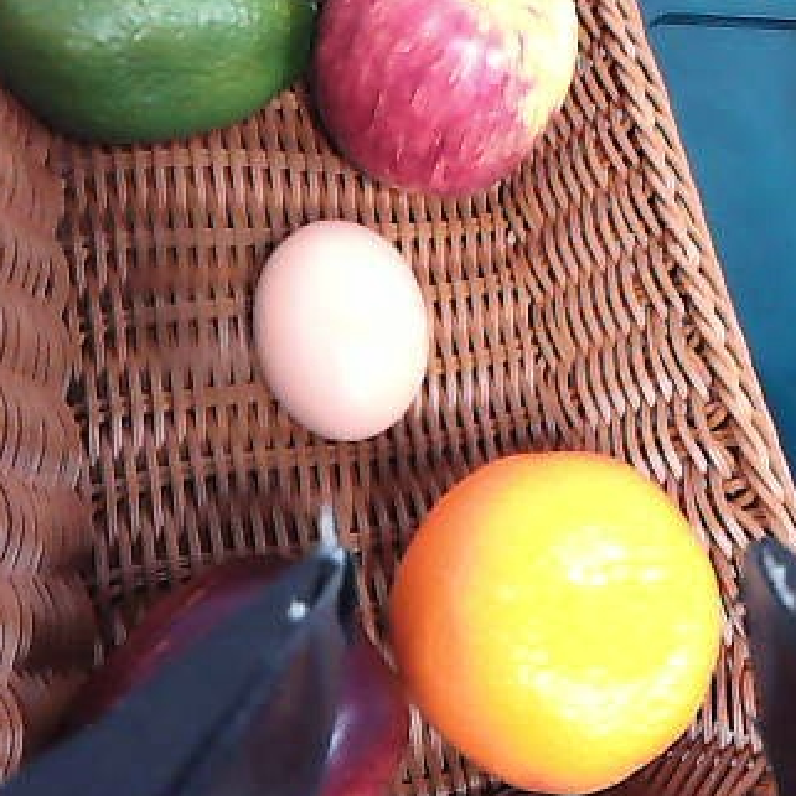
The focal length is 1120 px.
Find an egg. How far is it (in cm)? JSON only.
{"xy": [338, 308], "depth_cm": 27.8}
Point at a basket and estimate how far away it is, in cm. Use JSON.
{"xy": [95, 450], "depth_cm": 27.8}
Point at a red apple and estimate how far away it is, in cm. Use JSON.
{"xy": [447, 23], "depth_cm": 28.6}
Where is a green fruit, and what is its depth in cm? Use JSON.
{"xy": [145, 23], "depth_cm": 27.2}
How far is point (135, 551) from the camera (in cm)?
27.4
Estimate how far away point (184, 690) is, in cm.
9.3
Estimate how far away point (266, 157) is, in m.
0.328
